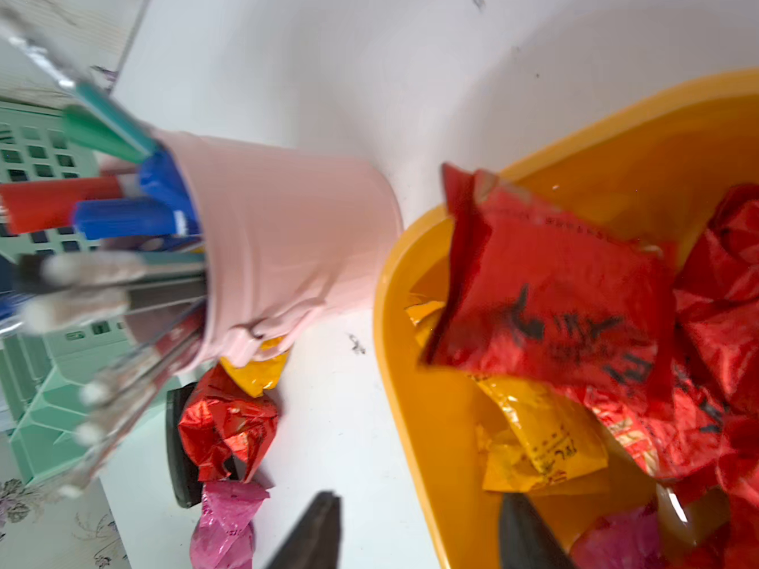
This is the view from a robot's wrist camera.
How far left or right should I steer the arm to line up with the pink packet at [221, 547]?
[A] 0.16 meters right
[B] 0.16 meters left
B
In the tool frame, where vertically is the pink packet at [221, 547] compared with the gripper's line of pointing?
[A] 0.24 meters up
[B] 0.24 meters down
B
How far should the hand move laterally to line up with the yellow foil packet at [258, 376]?
[A] 0.11 meters right
[B] 0.11 meters left
B
Tell me the along-axis distance from the gripper's tips to the pink packet at [221, 547].
[A] 0.14 meters
[B] 0.03 meters
[C] 0.08 meters
[D] 0.05 meters
A
